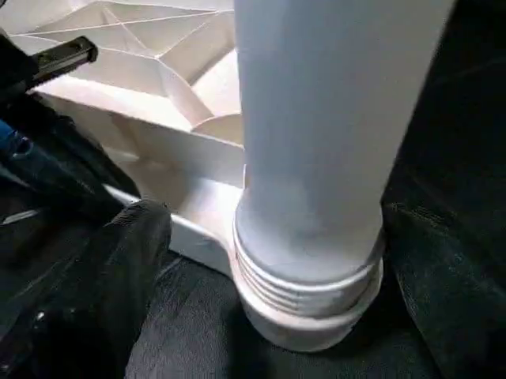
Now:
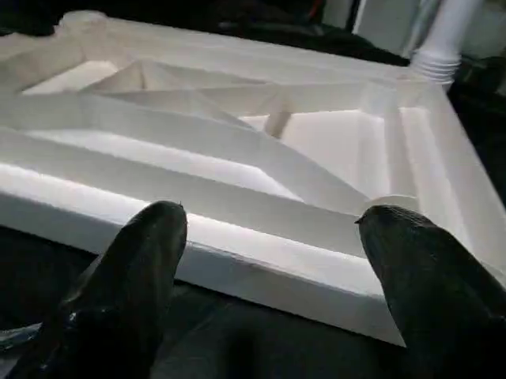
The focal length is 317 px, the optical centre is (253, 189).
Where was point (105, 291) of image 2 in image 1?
on the gripper
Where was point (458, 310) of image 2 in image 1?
on the gripper
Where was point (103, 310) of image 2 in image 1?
on the gripper
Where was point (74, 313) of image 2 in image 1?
on the gripper
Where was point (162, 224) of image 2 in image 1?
on the gripper
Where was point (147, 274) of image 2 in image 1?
on the gripper
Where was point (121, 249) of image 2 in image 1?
on the gripper
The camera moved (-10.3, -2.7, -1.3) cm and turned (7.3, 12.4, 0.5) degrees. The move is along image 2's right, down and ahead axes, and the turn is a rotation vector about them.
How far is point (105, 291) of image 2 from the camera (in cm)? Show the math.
Match in image 1: it moves with the camera, so can't triangulate
Estimated depth ~ 5.8 cm
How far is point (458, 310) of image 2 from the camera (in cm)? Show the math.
Match in image 1: it moves with the camera, so can't triangulate
Estimated depth ~ 6.1 cm
